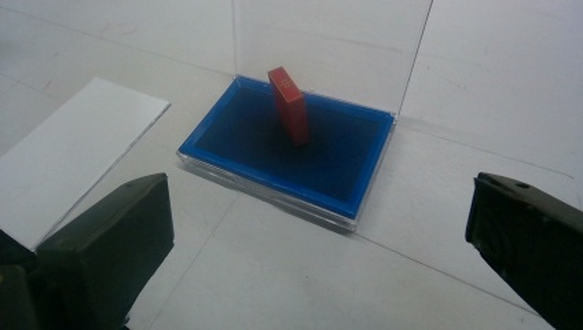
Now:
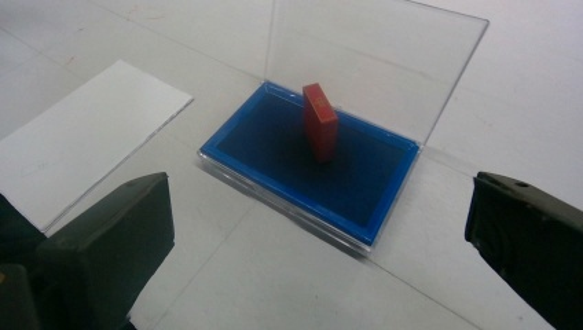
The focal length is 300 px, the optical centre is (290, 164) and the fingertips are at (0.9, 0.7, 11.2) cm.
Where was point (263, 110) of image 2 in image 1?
[237, 104]
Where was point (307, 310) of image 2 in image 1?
[299, 291]
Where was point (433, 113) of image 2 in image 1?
[402, 81]
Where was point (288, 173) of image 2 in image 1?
[266, 161]
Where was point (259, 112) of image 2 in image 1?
[233, 106]
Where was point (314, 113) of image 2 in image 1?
[281, 95]
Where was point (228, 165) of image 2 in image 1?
[208, 161]
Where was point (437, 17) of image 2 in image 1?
out of view
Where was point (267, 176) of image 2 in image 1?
[247, 167]
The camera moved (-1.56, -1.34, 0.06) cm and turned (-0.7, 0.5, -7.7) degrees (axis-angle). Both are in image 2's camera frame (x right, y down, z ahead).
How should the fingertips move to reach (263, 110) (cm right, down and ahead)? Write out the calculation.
In image 1: (237, 104)
Lens distortion: small
Corrected for the turn = (237, 104) rotated by (0.7, -0.5, 7.7) degrees = (243, 93)
Shift in x = 243 - 263 = -20 px
Pixels from centre = 243 - 290 = -47 px
Depth = (focal length * move right - pixels from centre * move ahead) / shift = (300 * (-1.56) - (-47) * 0.06) / (-20) = (-468 - (-2.82)) / (-20) = -465.18 / (-20) = 23.3 cm
Right of the camera = (x - centre x) * depth / focal length = (263 - 290) * 23.3 / 300 = -2.1 cm
Down from the camera = (y - centre y) * depth / focal length = (110 - 164) * 23.3 / 300 = -4.2 cm
Offset = (right, down, depth) - fingertips = (-2.1, -4.2, 23.3) - (0.9, 0.7, 11.2) = (-3.0, -4.9, 12.1) cm
Would closing now pinch that exact spot? no
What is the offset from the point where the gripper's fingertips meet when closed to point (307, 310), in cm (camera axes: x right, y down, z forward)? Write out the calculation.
In image 1: (299, 291)
Lens distortion: small
Corrected for the turn = (299, 291) rotated by (0.7, -0.5, 7.7) degrees = (280, 287)
Shift in x = 280 - 307 = -27 px
Pixels from centre = 280 - 290 = -10 px
Depth = (focal length * move right - pixels from centre * move ahead) / shift = (300 * (-1.56) - (-10) * 0.06) / (-27) = (-468 - (-0.6)) / (-27) = -467.4 / (-27) = 17.3 cm
Right of the camera = (x - centre x) * depth / focal length = (307 - 290) * 17.3 / 300 = 1.0 cm
Down from the camera = (y - centre y) * depth / focal length = (310 - 164) * 17.3 / 300 = 8.4 cm
Offset = (right, down, depth) - fingertips = (1.0, 8.4, 17.3) - (0.9, 0.7, 11.2) = (0.1, 7.7, 6.1) cm
Would closing now pinch that exact spot? no
